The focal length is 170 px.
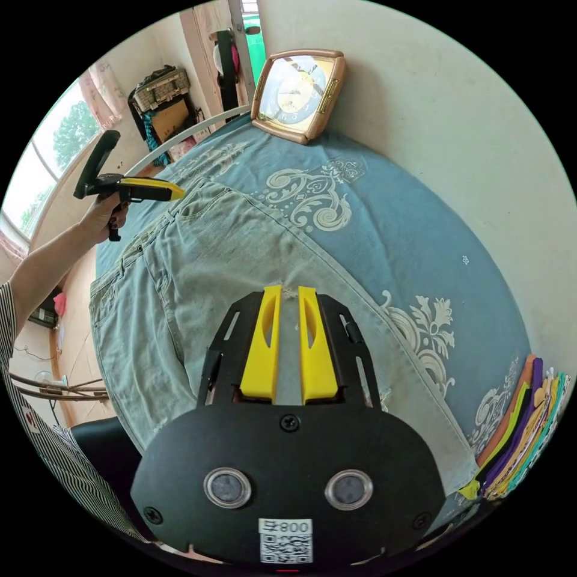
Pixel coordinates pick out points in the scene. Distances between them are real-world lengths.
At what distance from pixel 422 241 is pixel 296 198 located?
0.303m

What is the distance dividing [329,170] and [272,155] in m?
0.192

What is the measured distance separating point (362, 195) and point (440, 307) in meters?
0.299

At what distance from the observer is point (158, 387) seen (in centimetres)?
23.4

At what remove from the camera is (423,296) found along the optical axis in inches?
10.28

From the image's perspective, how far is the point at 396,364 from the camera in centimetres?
23.4

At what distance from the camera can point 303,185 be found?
362 millimetres

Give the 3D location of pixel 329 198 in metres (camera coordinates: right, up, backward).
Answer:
(0.089, 0.215, -0.343)

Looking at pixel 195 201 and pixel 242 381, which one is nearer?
pixel 242 381

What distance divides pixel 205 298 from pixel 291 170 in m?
0.388

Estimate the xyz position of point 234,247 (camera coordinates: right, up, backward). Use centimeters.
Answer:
(-11.0, 8.8, -31.1)

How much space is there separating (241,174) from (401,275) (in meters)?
0.477

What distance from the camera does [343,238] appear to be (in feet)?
1.014

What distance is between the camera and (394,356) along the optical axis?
9.39 inches

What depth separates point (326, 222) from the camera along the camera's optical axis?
324 mm

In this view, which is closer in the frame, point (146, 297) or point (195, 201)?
point (146, 297)

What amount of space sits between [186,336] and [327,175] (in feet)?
1.579

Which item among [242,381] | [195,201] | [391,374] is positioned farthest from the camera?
[195,201]

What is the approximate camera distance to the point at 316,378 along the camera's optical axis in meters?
0.064

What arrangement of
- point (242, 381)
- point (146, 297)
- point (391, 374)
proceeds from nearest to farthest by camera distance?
point (242, 381) → point (391, 374) → point (146, 297)

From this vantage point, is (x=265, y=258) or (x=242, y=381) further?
(x=265, y=258)

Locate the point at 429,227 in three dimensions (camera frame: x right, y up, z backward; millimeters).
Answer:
(330, 154, -300)

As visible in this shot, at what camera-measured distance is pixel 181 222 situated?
331 mm
